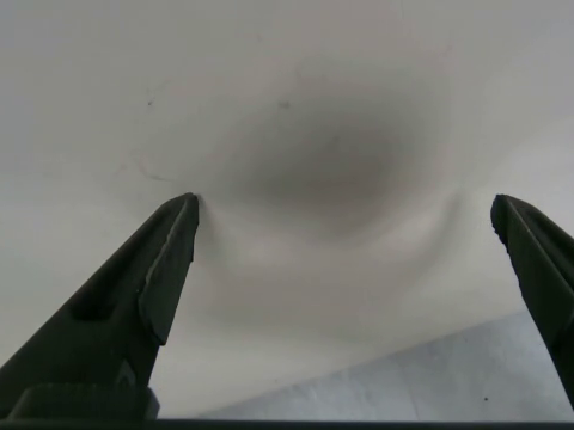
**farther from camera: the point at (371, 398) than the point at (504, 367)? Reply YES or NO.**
YES

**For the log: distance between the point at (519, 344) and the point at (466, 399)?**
The distance of the point at (519, 344) from the point at (466, 399) is about 120 millimetres.

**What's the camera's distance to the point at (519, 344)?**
Seen from the camera, the point at (519, 344) lies at a depth of 582 millimetres.

